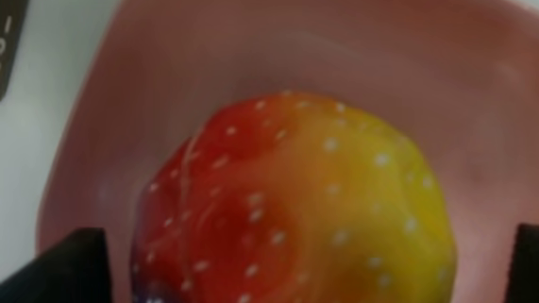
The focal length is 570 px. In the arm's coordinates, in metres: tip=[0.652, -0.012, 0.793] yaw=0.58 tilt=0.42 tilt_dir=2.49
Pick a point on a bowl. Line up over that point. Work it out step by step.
Bowl: pixel (444, 56)
Going straight down, the gripper lands at: (315, 265)
Offset right in the picture ≈ 0.028 m
Offset up in the picture ≈ 0.046 m
Picture right, in the arm's axes = (cos(yaw), sin(yaw)) = (cos(0.58), sin(0.58)) = (0.836, 0.548)
Picture up, in the arm's axes = (-sin(yaw), cos(yaw)) = (-0.548, 0.836)
Move = offset right × picture right + offset up × picture up = 0.028 × (0.836, 0.548) + 0.046 × (-0.548, 0.836) = (-0.002, 0.054) m
Target = tip + move = (0.652, -0.012) + (-0.002, 0.054) = (0.650, 0.042) m
Distance to move = √((-0.002)² + 0.054²) = 0.054 m
Lined up before moving (within 0.02 m)? 0.054 ≥ 0.02, so no
